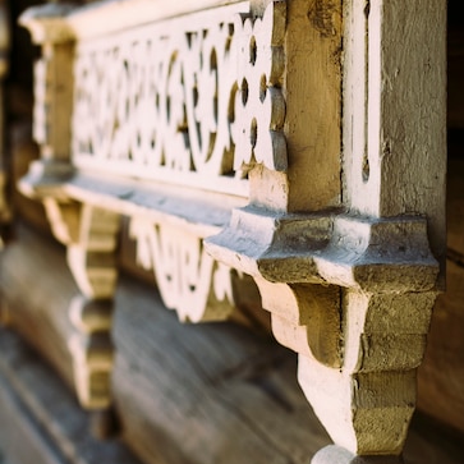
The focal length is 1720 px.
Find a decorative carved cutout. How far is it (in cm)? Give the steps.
Pixel: (184, 99)
Edge pixels: (74, 116), (279, 83)
Size in pixels = sqrt((279 - 74)^2 + (116 - 83)^2) = 208 px
Real size: about 42.0 cm
Depth = focal length * real size / size in pixels = 1720 * 42.0 / 208 = 347.3 cm
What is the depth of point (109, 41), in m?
4.09
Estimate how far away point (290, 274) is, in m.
2.88
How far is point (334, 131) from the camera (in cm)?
290.9
